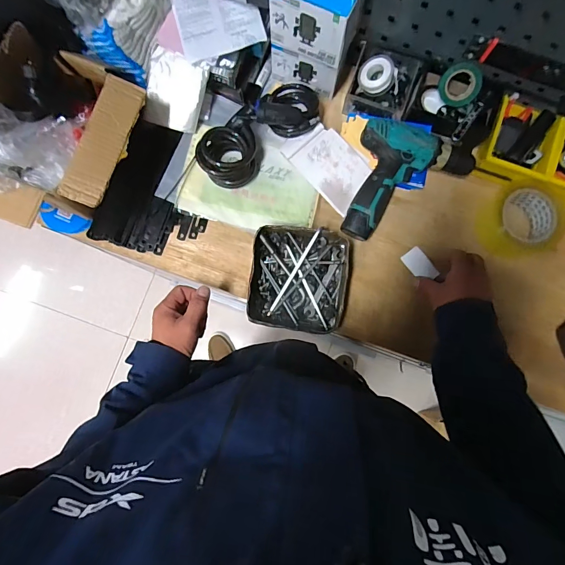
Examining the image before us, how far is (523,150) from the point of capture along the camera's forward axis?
57.2cm

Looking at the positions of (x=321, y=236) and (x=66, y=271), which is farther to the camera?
(x=66, y=271)

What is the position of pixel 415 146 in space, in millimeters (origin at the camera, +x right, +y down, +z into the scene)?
(212, -216, 577)

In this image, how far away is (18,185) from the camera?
49.0 centimetres

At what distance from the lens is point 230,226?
0.624m

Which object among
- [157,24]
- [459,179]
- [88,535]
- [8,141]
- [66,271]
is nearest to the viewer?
[88,535]

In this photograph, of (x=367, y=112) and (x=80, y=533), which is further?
(x=367, y=112)

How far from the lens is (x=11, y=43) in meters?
0.459

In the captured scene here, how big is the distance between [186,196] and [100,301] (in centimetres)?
103.4

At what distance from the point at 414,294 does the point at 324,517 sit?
0.462 m

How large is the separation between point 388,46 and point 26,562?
0.741 meters

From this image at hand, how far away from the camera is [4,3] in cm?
44.1

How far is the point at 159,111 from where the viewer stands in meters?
0.594

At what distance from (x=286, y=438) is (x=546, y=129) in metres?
0.634

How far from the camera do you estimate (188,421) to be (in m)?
0.276

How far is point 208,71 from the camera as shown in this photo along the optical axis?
0.570 meters

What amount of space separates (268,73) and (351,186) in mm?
253

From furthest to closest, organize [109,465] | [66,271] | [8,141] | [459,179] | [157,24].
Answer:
1. [66,271]
2. [459,179]
3. [157,24]
4. [8,141]
5. [109,465]

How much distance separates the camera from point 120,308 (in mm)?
1439

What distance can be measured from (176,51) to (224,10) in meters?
0.096

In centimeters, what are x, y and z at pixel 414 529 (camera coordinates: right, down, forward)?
(8.0, 15.0, 22.1)

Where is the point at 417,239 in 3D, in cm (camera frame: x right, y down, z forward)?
(23.4, -7.4, 63.2)

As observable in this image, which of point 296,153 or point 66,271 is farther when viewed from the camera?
point 66,271
